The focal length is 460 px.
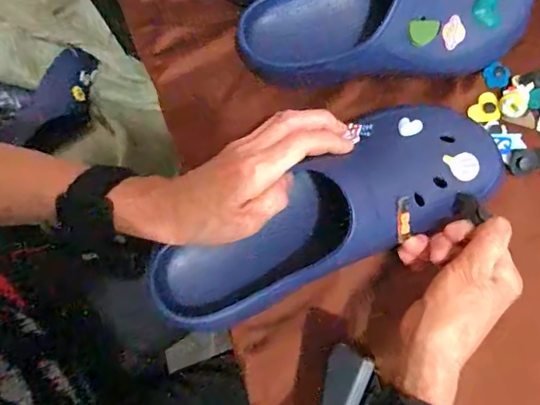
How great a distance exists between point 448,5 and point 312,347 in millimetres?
311

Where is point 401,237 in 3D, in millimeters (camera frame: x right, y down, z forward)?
(97, 25, 321)

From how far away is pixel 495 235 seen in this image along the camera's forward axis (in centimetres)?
29.9

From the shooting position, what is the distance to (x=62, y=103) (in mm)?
1013

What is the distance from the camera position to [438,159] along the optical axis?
34.1 centimetres

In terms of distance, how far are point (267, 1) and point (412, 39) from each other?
142 mm

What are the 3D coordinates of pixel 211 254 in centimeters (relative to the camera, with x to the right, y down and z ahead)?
(-4.4, 4.2, 38.3)

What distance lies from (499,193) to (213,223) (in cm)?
26.7

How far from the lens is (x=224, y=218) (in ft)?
1.092

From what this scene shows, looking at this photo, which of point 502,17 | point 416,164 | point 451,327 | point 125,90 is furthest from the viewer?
point 125,90

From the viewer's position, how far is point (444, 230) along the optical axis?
12.88 inches

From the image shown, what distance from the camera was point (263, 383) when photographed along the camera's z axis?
383 millimetres

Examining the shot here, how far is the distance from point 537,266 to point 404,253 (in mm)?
150

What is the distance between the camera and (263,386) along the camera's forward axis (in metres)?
0.382

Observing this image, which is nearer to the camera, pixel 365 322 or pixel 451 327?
pixel 451 327

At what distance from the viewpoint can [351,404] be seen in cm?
30.6

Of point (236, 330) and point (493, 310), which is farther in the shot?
point (236, 330)

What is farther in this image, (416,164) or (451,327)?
(416,164)

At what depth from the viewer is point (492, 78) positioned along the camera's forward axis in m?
0.406

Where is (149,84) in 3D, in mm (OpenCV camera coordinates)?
(-236, -241, 966)

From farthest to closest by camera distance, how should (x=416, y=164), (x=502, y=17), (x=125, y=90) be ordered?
(x=125, y=90)
(x=502, y=17)
(x=416, y=164)

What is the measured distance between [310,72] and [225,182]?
0.137m

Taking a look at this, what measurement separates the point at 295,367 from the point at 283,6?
31.8cm
